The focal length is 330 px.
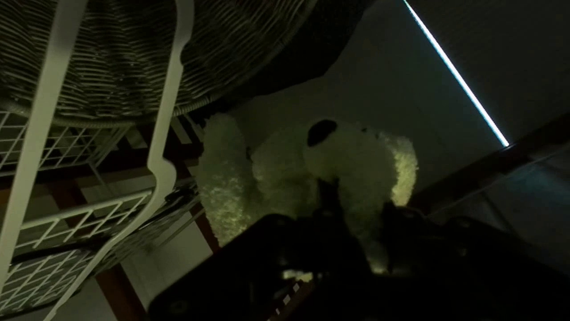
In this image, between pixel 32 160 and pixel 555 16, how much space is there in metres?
1.269

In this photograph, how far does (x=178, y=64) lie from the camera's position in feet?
0.625

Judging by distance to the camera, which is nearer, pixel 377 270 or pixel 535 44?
pixel 377 270

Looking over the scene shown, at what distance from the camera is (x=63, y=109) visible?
0.884ft

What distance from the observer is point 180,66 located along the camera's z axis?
0.630ft

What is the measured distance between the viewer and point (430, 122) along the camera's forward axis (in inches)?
42.33

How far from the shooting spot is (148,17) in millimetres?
376

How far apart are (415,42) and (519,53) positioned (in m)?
0.298

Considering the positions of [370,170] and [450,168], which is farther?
[450,168]

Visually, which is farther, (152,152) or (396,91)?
(396,91)

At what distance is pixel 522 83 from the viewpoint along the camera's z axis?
0.981 m

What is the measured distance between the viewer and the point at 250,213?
162 millimetres

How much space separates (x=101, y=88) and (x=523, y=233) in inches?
32.35

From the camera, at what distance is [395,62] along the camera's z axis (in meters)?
1.112

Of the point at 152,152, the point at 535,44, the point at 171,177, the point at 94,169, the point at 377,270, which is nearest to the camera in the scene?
the point at 377,270

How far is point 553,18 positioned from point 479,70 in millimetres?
227

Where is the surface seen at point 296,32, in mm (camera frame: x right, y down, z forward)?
(10, -133, 337)

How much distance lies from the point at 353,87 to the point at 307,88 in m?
0.175

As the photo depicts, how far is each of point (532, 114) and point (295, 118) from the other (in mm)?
748

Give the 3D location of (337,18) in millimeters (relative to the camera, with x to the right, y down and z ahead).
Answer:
(106, -299, 684)

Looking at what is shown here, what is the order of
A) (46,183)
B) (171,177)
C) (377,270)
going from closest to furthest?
(377,270)
(171,177)
(46,183)

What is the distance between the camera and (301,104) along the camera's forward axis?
1233 mm

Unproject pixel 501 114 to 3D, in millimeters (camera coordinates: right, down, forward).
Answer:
(656, -145, 1003)
